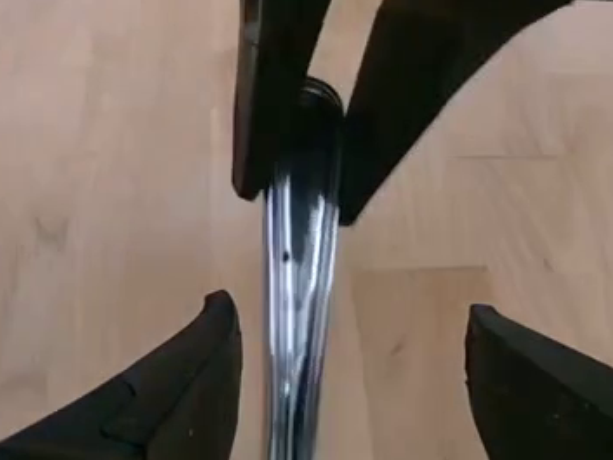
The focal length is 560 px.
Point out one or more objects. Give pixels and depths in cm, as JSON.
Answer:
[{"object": "knife", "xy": [294, 294], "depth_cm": 11.9}]

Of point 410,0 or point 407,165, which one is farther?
point 407,165

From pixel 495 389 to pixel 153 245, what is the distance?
0.401ft

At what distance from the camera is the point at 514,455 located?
3.53 inches

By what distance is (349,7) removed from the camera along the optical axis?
0.244 metres

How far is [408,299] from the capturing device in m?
0.182

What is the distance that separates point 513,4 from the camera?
0.372 feet

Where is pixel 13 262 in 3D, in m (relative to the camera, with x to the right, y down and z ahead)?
(-0.092, 0.010, 0.176)

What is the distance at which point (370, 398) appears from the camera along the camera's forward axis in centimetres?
16.6

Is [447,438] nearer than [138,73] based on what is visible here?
Yes

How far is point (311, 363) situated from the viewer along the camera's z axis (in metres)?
0.116

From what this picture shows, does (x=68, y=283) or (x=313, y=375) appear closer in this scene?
(x=313, y=375)

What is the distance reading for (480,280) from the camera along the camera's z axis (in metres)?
0.188

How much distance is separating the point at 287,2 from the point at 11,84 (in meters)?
0.146

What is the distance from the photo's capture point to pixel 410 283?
185 millimetres

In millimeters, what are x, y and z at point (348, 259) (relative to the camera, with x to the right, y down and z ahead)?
(14, 10, 187)

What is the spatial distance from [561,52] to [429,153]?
0.288 feet

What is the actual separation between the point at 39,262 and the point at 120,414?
131 mm
